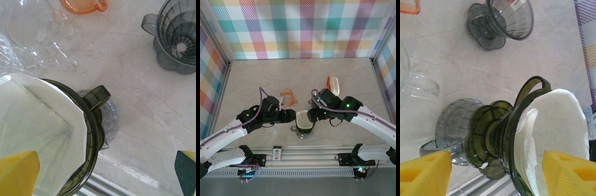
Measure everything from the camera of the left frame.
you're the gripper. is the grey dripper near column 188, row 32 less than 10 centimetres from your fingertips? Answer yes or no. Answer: no
